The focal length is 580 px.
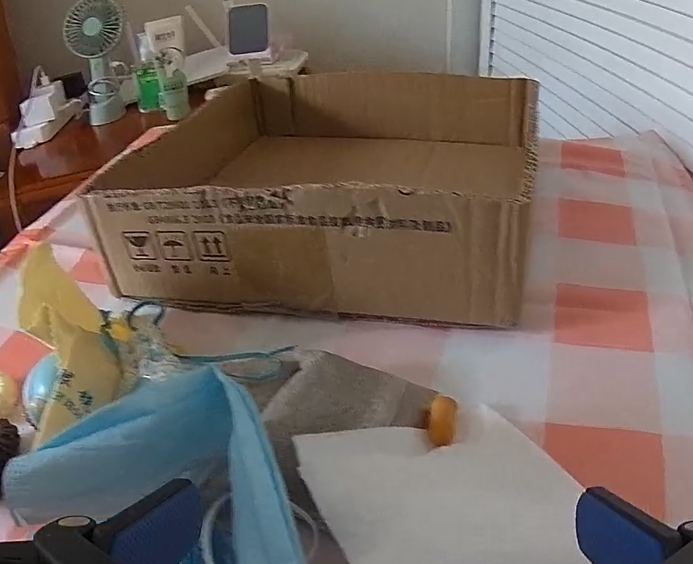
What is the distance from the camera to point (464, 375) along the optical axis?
0.919 ft

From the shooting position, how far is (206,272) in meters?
0.325

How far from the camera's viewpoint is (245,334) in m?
0.321

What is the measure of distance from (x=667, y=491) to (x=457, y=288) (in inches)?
5.54

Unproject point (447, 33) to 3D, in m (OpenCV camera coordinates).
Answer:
(0.187, -0.493, 1.063)

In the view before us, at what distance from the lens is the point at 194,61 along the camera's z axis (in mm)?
953

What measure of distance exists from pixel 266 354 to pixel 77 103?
2.781 feet

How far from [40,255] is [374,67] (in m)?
0.943

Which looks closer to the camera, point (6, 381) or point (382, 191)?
point (382, 191)

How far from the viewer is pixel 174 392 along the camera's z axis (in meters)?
0.185

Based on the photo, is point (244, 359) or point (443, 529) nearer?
point (443, 529)

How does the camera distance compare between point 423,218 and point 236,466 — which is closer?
point 236,466

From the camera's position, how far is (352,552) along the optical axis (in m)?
0.169

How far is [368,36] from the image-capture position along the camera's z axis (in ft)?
3.468

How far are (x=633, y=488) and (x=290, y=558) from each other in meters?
0.147

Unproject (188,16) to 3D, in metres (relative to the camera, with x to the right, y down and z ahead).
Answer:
(-0.298, -0.499, 0.985)

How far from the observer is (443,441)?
0.240 m
